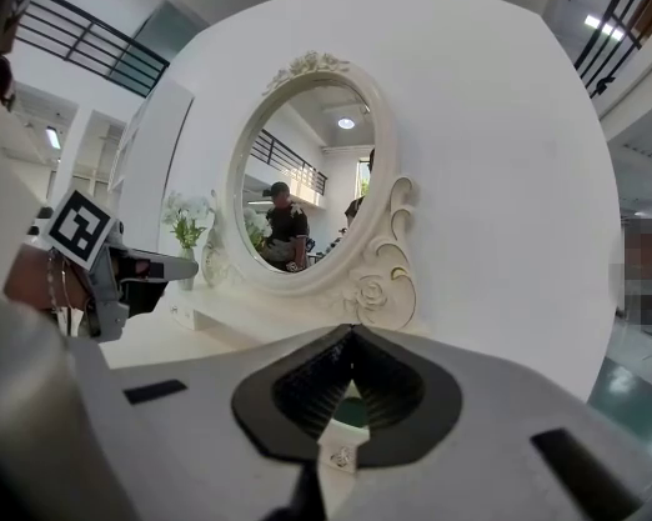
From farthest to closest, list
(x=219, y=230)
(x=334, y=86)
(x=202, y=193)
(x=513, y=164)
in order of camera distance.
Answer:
(x=202, y=193) → (x=219, y=230) → (x=334, y=86) → (x=513, y=164)

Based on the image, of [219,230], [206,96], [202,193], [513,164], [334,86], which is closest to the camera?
[513,164]

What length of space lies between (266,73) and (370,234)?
799 mm

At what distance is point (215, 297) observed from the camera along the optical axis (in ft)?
1.714

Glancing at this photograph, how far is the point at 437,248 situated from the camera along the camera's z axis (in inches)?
13.82

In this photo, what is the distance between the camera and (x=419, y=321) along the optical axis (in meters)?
0.329

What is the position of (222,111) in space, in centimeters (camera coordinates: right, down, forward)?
(-49.2, -64.3, 65.2)

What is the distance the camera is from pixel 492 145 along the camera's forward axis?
274 mm

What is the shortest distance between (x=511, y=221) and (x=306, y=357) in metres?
0.454

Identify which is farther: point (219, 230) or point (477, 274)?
point (219, 230)

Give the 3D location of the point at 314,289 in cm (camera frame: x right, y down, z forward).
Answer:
(-2.6, 6.3, 41.3)

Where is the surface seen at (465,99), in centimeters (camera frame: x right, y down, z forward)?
(33.5, -39.2, 28.2)

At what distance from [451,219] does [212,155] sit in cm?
87.4

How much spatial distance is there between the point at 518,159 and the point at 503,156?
0.129 ft

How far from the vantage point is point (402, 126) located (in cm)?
36.0

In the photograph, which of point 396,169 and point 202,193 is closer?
point 396,169

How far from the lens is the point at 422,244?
0.365 m

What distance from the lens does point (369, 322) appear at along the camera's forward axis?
0.368 meters

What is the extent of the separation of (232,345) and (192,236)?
1.008ft

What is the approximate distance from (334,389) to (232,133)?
2.718 feet

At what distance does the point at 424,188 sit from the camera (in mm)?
355

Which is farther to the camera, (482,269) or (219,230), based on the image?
(219,230)

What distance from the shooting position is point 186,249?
1.642ft
